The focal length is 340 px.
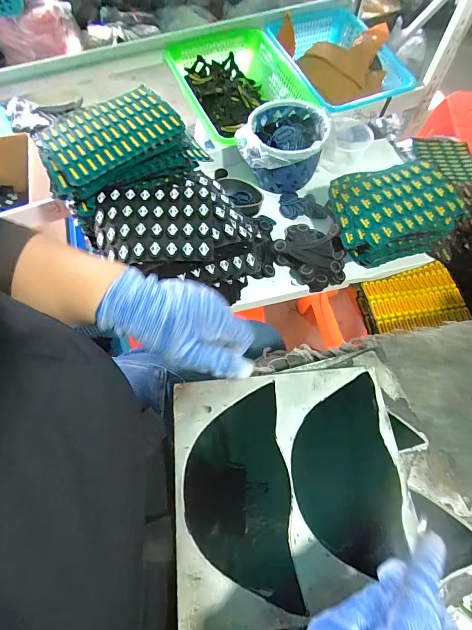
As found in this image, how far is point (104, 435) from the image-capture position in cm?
22.6

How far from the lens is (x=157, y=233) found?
50.4cm

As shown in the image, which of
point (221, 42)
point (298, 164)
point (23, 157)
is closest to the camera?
point (298, 164)

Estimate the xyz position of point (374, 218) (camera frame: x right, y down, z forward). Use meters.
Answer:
(0.251, -0.175, 0.624)

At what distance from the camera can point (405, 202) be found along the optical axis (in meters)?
0.634

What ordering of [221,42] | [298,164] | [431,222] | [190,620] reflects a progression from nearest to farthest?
[190,620] < [431,222] < [298,164] < [221,42]

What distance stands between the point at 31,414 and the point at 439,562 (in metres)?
0.270

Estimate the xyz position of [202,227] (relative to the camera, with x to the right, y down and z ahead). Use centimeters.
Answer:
(-4.9, -12.8, 50.5)

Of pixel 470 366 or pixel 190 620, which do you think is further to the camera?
pixel 470 366

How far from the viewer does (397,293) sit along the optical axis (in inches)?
25.22

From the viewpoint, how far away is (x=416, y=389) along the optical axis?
1.207ft

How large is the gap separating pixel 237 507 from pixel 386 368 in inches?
17.53

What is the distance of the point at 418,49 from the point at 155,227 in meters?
2.056

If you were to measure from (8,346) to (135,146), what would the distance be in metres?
0.441

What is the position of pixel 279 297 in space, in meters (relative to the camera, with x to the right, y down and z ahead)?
(0.084, -0.035, 0.671)

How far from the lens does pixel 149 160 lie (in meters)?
0.551

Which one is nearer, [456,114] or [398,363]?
[398,363]

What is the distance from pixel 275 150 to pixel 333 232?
0.638 feet

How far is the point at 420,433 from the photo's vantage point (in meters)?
0.323

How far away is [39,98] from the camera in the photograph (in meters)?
1.675

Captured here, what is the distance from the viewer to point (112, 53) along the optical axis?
33.59 inches

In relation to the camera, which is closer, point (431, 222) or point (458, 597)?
point (458, 597)

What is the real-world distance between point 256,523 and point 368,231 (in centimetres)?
56.2
